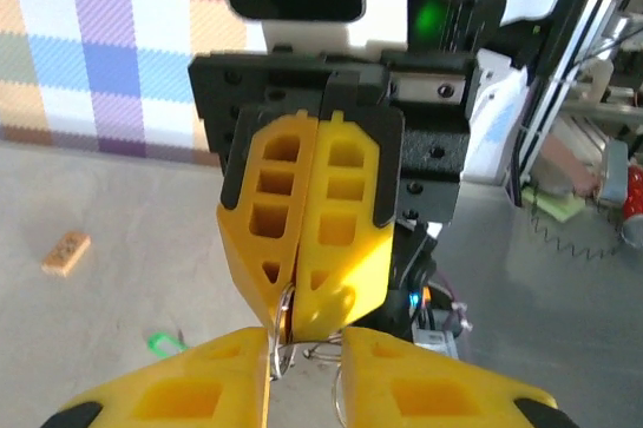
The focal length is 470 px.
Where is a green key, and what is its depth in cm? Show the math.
Pixel: (168, 341)
Edge pixels: (148, 344), (185, 344)
Size in the image = 185 - 148 = 37 px
Physical size ≈ 4.0 cm
Depth = focal length * physical size / size in the image = 470 * 4.0 / 37 = 50.8 cm
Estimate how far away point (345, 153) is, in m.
0.139
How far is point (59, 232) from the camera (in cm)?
61.8
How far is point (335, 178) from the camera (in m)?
0.132
